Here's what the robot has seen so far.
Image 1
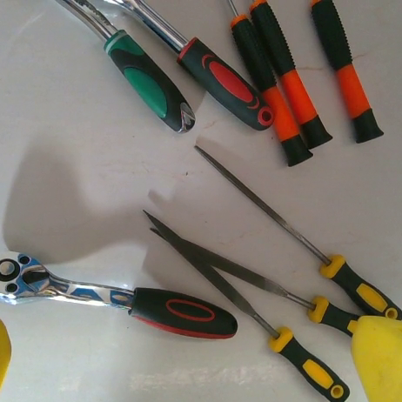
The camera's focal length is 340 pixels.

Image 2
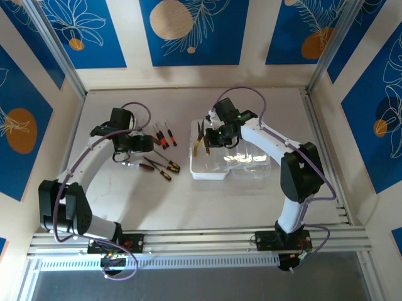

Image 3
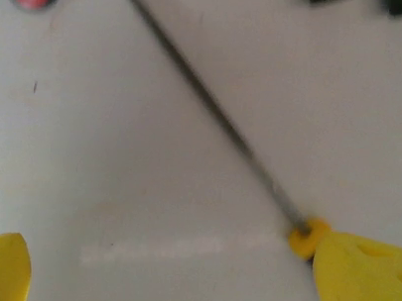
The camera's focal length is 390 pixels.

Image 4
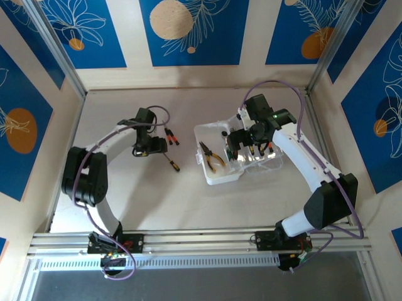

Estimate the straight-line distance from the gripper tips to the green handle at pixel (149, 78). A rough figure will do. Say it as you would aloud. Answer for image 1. Fourteen centimetres.
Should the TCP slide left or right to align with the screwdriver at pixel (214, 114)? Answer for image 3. Right.
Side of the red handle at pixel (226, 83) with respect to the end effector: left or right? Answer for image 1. Right.
